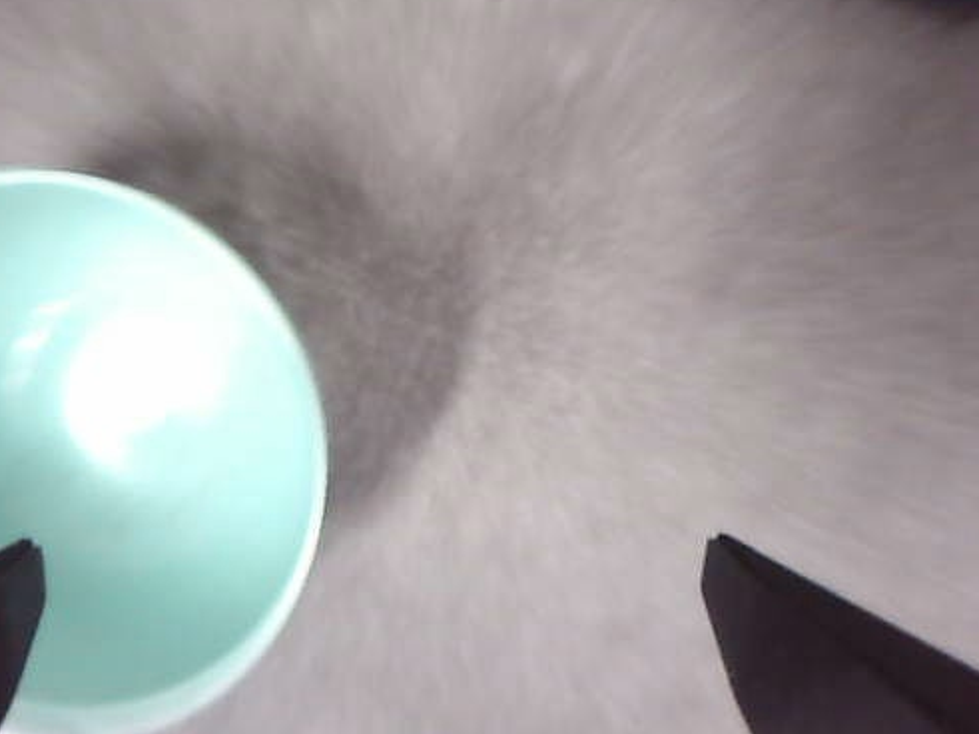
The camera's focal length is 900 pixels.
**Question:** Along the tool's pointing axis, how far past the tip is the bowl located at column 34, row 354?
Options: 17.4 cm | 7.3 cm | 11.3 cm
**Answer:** 11.3 cm

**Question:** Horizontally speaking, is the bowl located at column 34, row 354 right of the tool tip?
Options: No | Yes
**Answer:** No

